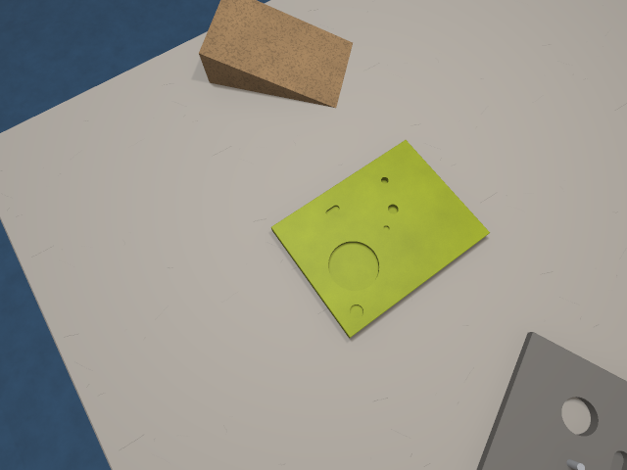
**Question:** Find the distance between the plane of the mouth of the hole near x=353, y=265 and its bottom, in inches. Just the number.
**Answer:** 0.2

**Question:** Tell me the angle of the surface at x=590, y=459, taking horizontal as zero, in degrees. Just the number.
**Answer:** 0

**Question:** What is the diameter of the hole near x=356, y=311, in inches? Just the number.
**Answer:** 0.5

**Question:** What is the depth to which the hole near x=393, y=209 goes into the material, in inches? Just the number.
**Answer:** 0.2

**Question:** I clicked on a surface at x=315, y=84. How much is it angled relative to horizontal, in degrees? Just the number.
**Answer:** 16

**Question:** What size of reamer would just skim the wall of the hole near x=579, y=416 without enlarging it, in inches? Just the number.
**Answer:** 1.2

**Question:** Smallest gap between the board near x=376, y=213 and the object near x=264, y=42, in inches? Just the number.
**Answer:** 3.1

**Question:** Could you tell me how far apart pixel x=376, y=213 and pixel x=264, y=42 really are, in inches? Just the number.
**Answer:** 8.8

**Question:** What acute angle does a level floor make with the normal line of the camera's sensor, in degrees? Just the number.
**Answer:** 71

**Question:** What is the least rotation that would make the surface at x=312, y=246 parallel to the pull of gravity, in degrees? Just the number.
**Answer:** 90

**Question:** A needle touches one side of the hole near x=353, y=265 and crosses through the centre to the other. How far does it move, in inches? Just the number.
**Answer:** 1.8

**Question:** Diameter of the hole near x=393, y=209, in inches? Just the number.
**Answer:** 0.4

